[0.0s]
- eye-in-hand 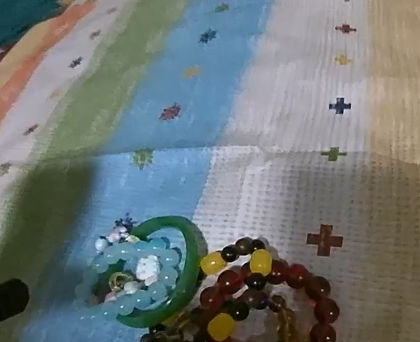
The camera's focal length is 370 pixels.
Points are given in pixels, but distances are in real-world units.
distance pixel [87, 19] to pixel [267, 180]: 47.5 cm.
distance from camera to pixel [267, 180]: 23.6 cm.
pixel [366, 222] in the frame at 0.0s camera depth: 19.5 cm.
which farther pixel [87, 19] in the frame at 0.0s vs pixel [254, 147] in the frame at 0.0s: Pixel [87, 19] in the frame at 0.0s.
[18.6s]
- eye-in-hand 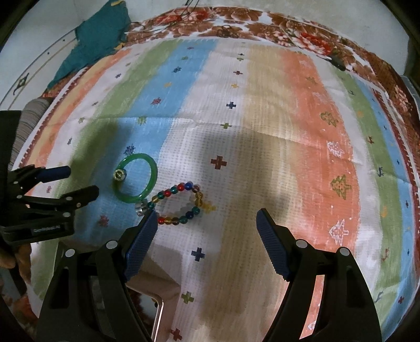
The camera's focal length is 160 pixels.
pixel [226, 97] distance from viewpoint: 26.3 cm.
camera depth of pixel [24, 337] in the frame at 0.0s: 23.0 cm.
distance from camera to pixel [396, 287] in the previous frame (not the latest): 16.9 cm.
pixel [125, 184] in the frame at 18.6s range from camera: 20.9 cm.
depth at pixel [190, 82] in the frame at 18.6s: 29.4 cm.
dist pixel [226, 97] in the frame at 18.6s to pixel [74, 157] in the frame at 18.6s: 31.5 cm.
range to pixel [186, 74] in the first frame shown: 34.9 cm.
